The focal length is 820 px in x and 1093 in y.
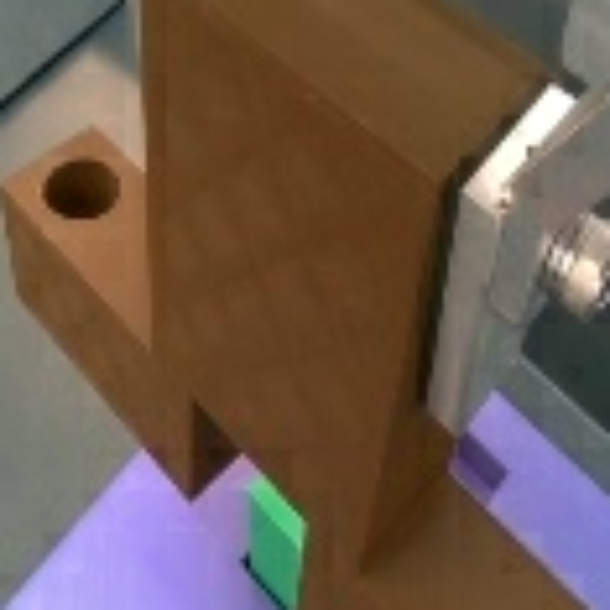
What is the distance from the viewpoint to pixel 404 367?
12.1 cm

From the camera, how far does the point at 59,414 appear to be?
43.7 cm

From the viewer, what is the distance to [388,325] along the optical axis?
0.12 metres

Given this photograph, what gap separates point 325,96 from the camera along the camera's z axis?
0.11 metres

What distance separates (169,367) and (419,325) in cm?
7.1

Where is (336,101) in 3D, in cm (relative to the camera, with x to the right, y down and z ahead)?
(0.4, -2.0, 11.2)

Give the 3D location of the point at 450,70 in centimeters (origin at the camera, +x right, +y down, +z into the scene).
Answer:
(2.1, -2.5, 11.8)

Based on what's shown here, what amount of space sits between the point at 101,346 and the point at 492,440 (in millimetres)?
236

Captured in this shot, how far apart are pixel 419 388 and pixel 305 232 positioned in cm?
2.7

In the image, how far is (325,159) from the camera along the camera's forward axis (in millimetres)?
116

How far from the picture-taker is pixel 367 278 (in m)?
0.12

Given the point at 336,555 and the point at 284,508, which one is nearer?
the point at 336,555

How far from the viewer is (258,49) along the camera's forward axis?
0.387ft

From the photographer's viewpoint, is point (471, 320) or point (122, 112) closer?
point (471, 320)

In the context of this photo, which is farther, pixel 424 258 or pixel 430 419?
pixel 430 419

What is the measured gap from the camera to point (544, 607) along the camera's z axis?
15.2 centimetres

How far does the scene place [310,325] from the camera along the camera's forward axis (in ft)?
0.43

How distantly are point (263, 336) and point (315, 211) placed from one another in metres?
0.03

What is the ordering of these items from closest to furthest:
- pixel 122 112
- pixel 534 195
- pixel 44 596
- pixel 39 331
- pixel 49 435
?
pixel 534 195, pixel 44 596, pixel 49 435, pixel 39 331, pixel 122 112

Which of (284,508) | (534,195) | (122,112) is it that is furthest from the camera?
(122,112)

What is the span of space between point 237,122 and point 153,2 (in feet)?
0.07

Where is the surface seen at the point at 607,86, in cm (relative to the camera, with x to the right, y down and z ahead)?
(3.5, -1.9, 9.8)

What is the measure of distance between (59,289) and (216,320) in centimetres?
6.5
